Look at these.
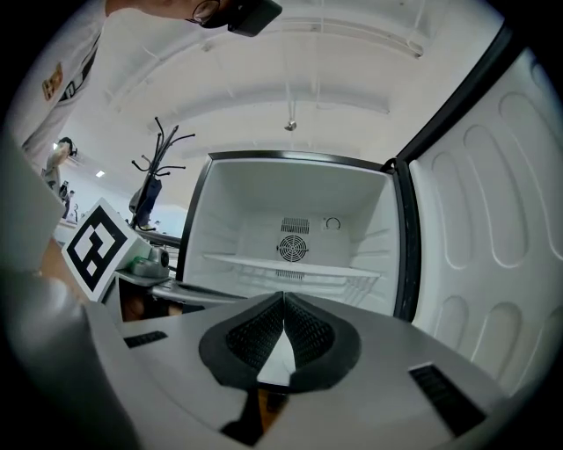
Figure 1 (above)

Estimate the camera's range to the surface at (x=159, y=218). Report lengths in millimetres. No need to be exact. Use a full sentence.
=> The photo places the surface at (x=159, y=218) at a depth of 4139 millimetres.
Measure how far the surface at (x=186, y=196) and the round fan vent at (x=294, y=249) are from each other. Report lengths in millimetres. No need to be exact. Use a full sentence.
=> The 3D distance between the surface at (x=186, y=196) and the round fan vent at (x=294, y=249) comes to 4832 millimetres.
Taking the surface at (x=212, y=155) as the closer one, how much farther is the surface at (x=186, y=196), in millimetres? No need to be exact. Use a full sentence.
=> The range offset of the surface at (x=186, y=196) beyond the surface at (x=212, y=155) is 3555 millimetres.
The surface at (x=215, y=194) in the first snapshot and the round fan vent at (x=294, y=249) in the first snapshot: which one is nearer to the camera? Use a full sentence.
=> Looking at the surface at (x=215, y=194) in the first snapshot and the round fan vent at (x=294, y=249) in the first snapshot, the camera sits closer to the surface at (x=215, y=194) in the first snapshot.
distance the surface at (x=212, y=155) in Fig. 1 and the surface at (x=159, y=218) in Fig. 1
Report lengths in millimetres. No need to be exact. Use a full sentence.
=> The vector from the surface at (x=212, y=155) in Fig. 1 to the surface at (x=159, y=218) in Fig. 1 has a length of 6058 millimetres.
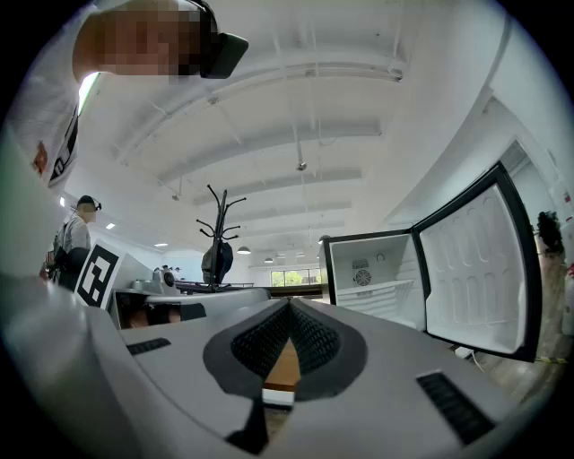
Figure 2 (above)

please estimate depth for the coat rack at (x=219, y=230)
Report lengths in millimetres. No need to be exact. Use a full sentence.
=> Measured from the camera, the coat rack at (x=219, y=230) is 978 millimetres away.
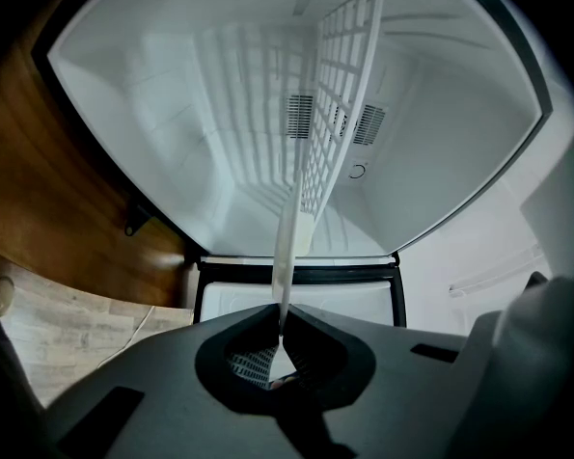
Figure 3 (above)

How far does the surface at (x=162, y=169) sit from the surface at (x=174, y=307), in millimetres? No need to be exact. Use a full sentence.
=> Between the surface at (x=174, y=307) and the surface at (x=162, y=169), the distance is 238 millimetres.
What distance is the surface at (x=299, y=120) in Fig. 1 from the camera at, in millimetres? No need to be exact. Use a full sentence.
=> Along the camera's viewing axis, the surface at (x=299, y=120) in Fig. 1 is 2492 millimetres out.
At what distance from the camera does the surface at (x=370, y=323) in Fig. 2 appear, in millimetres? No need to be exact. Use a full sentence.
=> Looking through the camera, the surface at (x=370, y=323) in Fig. 2 is about 59 millimetres away.
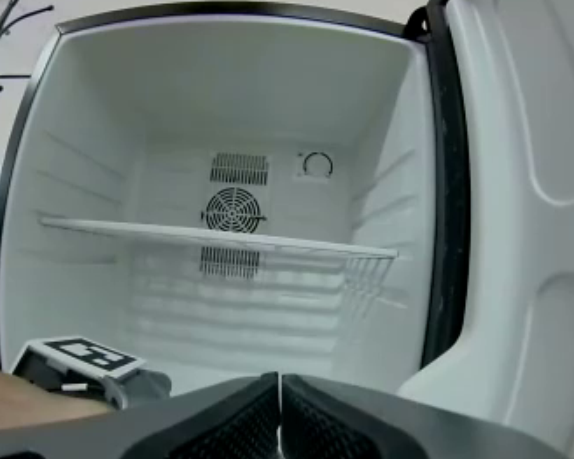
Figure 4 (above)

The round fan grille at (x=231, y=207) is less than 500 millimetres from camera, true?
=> yes
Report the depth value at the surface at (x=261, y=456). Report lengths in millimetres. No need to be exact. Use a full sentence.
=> The surface at (x=261, y=456) lies at roughly 85 millimetres from the camera.
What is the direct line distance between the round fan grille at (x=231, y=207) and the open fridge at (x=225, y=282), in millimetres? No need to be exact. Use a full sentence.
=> The round fan grille at (x=231, y=207) and the open fridge at (x=225, y=282) sit about 117 millimetres from each other.
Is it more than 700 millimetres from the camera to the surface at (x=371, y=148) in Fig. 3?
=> no
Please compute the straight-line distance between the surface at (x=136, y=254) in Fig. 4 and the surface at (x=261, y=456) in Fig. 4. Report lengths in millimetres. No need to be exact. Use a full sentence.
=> Measured point to point, the surface at (x=136, y=254) in Fig. 4 and the surface at (x=261, y=456) in Fig. 4 are 389 millimetres apart.
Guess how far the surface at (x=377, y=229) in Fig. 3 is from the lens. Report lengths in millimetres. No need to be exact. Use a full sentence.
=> The surface at (x=377, y=229) in Fig. 3 is at a depth of 338 millimetres.
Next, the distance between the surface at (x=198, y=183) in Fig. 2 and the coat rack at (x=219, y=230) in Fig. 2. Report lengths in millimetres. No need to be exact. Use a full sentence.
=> Between the surface at (x=198, y=183) in Fig. 2 and the coat rack at (x=219, y=230) in Fig. 2, the distance is 3532 millimetres.
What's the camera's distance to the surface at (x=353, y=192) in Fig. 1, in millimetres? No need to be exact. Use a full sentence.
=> The surface at (x=353, y=192) in Fig. 1 appears at a camera distance of 303 millimetres.
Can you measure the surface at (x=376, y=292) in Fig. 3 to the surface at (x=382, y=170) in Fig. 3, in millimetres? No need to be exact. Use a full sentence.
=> The distance from the surface at (x=376, y=292) in Fig. 3 to the surface at (x=382, y=170) in Fig. 3 is 284 millimetres.
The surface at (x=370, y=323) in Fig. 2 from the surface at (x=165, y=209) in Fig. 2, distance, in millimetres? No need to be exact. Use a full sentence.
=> A straight line from the surface at (x=370, y=323) in Fig. 2 to the surface at (x=165, y=209) in Fig. 2 would be 5983 millimetres long.
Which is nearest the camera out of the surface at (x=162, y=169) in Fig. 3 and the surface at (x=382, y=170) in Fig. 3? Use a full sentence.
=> Between the surface at (x=162, y=169) in Fig. 3 and the surface at (x=382, y=170) in Fig. 3, the one that comes first in depth is the surface at (x=162, y=169) in Fig. 3.
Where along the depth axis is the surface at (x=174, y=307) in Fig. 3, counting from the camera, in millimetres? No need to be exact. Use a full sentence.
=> The surface at (x=174, y=307) in Fig. 3 appears at a camera distance of 208 millimetres.
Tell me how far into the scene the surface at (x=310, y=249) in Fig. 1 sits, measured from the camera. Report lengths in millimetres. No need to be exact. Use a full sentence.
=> The depth of the surface at (x=310, y=249) in Fig. 1 is 416 millimetres.
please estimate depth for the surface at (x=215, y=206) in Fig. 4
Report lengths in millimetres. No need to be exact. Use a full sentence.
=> From where the picture was taken, the surface at (x=215, y=206) in Fig. 4 is about 408 millimetres away.
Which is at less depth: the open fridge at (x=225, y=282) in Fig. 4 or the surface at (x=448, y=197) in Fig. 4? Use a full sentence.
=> Of the open fridge at (x=225, y=282) in Fig. 4 and the surface at (x=448, y=197) in Fig. 4, nearest the camera position is the surface at (x=448, y=197) in Fig. 4.
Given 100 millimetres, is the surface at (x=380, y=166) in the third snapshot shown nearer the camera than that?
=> no
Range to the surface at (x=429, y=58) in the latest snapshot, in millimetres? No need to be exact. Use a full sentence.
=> Relative to the camera, the surface at (x=429, y=58) in the latest snapshot sits at a depth of 211 millimetres.
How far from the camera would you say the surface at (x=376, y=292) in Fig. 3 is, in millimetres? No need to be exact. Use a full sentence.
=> The surface at (x=376, y=292) in Fig. 3 has a depth from the camera of 282 millimetres.
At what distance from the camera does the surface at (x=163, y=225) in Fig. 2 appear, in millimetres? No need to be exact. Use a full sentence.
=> The distance from the camera to the surface at (x=163, y=225) in Fig. 2 is 4660 millimetres.
